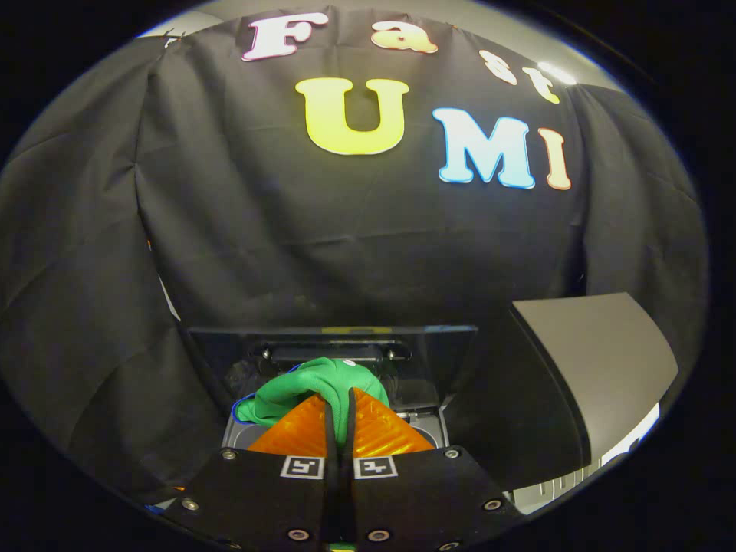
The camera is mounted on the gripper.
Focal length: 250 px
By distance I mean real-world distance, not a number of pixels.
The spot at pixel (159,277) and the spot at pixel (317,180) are 554 mm apart.
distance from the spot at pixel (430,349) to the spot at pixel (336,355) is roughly 115 mm
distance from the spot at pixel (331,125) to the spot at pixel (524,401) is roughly 813 mm
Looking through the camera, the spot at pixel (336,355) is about 274 mm away.
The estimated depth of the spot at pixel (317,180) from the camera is 645 mm.
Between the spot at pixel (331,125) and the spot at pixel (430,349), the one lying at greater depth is the spot at pixel (331,125).
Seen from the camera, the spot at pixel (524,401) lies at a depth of 244 mm.
